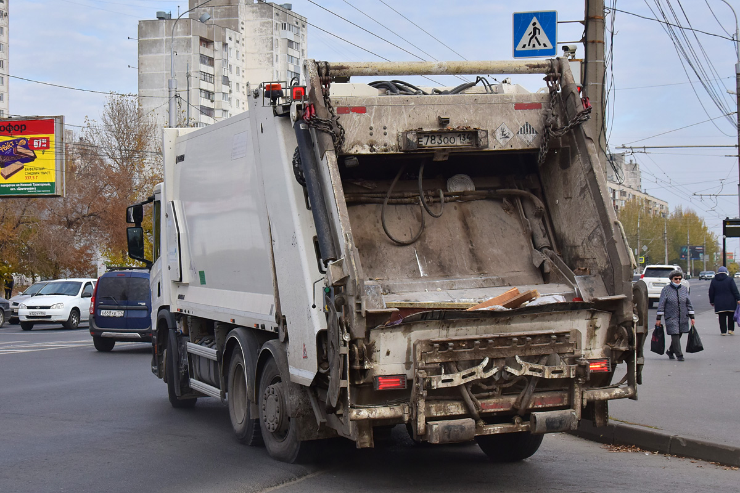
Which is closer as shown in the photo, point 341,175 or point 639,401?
point 341,175

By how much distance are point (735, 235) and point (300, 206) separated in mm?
20811

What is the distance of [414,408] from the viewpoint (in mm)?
5484

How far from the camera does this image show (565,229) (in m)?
6.84

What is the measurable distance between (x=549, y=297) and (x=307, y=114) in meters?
2.28

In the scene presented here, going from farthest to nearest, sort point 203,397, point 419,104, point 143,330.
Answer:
1. point 143,330
2. point 203,397
3. point 419,104

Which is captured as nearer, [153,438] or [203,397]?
[153,438]

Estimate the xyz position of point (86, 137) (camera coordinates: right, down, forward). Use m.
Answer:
(-15.35, -5.90, 45.59)

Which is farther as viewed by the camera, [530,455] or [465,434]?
[530,455]

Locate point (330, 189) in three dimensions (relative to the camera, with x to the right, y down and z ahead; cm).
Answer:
(-28, -40, 591)

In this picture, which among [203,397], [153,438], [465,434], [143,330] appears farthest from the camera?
[143,330]

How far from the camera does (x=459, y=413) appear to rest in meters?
5.60

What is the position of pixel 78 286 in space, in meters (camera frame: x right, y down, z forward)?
(-9.41, 1.30, 27.12)

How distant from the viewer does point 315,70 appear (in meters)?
6.23

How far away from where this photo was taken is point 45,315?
25609 millimetres

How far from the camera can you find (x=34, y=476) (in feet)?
21.4

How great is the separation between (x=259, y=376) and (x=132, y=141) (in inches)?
1553

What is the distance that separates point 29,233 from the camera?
3862 centimetres

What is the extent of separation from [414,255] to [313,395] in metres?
1.51

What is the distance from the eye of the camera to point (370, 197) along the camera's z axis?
6.99 m

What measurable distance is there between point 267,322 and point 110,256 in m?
36.3

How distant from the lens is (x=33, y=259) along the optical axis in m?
38.6

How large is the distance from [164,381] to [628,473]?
564cm
